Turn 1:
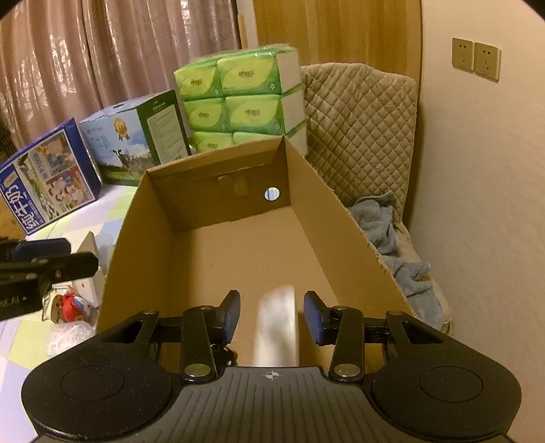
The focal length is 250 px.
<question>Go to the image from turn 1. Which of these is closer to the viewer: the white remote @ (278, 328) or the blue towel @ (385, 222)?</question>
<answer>white remote</answer>
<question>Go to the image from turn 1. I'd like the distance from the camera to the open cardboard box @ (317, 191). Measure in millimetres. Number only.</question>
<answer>269</answer>
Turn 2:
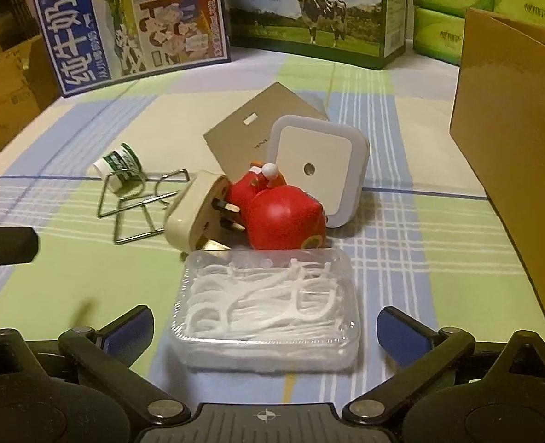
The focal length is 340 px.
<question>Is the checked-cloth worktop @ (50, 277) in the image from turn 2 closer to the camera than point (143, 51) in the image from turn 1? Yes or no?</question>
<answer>yes</answer>
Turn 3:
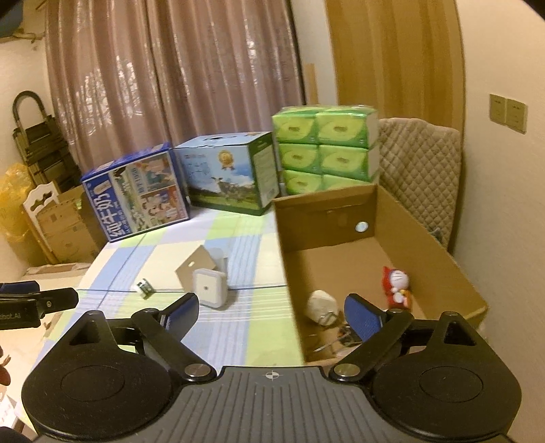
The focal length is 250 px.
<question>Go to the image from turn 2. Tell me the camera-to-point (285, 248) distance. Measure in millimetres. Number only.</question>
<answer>177</answer>
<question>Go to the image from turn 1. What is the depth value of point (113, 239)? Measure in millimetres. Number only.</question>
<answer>425</answer>
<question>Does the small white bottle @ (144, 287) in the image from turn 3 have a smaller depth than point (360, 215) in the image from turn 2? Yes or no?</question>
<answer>no</answer>
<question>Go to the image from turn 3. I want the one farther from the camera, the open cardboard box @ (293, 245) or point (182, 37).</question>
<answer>point (182, 37)</answer>
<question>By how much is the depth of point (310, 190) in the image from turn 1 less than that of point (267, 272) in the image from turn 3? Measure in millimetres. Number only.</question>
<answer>206</answer>
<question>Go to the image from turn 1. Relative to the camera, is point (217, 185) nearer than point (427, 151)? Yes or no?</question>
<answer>yes</answer>
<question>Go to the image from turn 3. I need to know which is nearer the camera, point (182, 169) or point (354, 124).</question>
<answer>point (354, 124)</answer>
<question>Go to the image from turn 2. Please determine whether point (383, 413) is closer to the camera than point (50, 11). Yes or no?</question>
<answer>yes</answer>
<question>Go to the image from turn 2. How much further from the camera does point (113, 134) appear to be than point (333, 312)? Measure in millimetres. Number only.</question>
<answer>194</answer>
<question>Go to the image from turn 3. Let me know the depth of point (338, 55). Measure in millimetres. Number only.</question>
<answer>589</answer>
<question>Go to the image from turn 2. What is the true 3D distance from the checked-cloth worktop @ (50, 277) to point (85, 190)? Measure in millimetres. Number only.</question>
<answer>98</answer>
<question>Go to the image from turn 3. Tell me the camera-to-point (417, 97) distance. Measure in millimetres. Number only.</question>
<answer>642</answer>
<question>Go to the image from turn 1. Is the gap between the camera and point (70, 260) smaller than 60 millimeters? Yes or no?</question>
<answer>no</answer>
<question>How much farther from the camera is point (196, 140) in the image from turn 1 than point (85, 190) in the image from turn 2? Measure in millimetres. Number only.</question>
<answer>290</answer>
